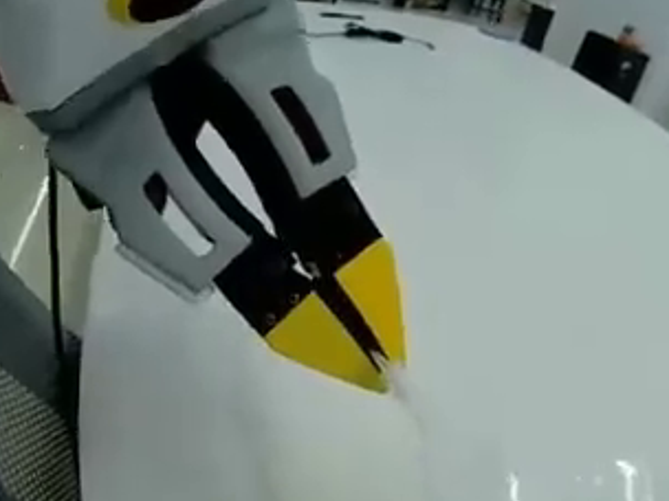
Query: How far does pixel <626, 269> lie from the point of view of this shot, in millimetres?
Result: That's 375 millimetres.
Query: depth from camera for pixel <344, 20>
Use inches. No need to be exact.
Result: Depth: 44 inches.
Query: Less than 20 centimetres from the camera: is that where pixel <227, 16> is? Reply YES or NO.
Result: YES.
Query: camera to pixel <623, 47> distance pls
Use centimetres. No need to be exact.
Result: 181 centimetres from the camera.
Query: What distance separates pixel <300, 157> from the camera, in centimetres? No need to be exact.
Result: 14 centimetres or so.
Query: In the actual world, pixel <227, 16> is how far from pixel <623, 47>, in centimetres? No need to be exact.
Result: ~241 centimetres
